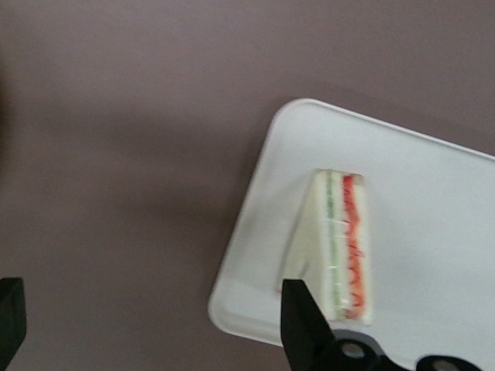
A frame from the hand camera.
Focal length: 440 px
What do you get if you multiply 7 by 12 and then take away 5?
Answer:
Seven times twelve is 84, and taking away 5 leaves 79.
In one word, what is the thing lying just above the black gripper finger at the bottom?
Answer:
Sandwich
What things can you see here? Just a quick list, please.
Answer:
A sandwich, a tray, black gripper fingers
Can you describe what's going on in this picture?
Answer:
A pale tray with rounded corners lies on a plain brownish-grey surface, with a wedge-shaped sandwich resting on it. The black fingers of a gripper reach in from the bottom and left edges of the view.
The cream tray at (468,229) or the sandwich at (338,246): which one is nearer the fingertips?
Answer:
The sandwich.
